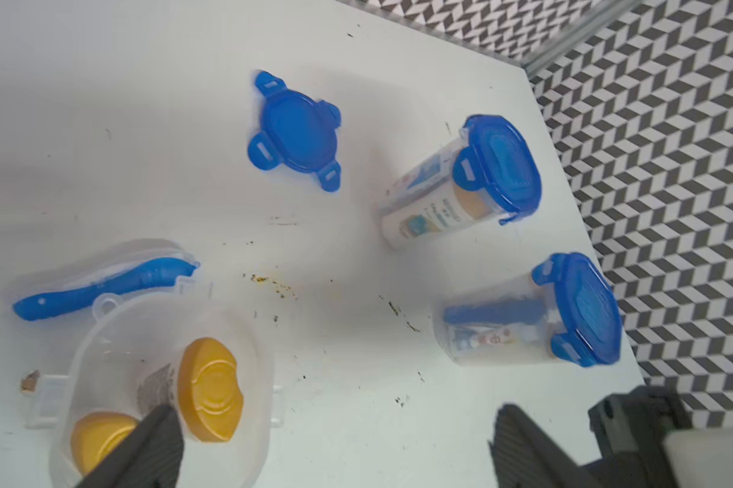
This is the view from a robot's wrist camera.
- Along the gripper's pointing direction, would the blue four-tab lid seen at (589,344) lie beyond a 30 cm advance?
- No.
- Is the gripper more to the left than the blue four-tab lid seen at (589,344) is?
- Yes.
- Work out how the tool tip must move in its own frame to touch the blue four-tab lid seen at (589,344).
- Right 20.4 cm, down 14.9 cm, forward 16.0 cm.
